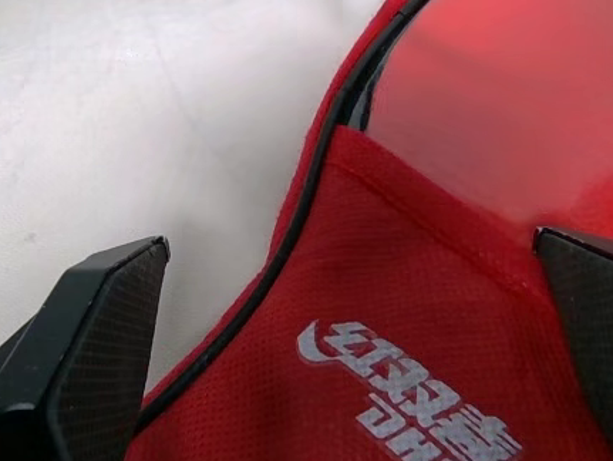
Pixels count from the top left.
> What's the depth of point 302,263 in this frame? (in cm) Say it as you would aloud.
Eleven centimetres
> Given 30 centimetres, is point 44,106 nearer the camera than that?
Yes
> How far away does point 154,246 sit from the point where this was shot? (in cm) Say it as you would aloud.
Nine centimetres
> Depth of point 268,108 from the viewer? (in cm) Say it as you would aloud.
Thirteen centimetres
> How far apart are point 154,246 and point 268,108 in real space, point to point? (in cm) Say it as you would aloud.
Six centimetres
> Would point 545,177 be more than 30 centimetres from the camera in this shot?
No
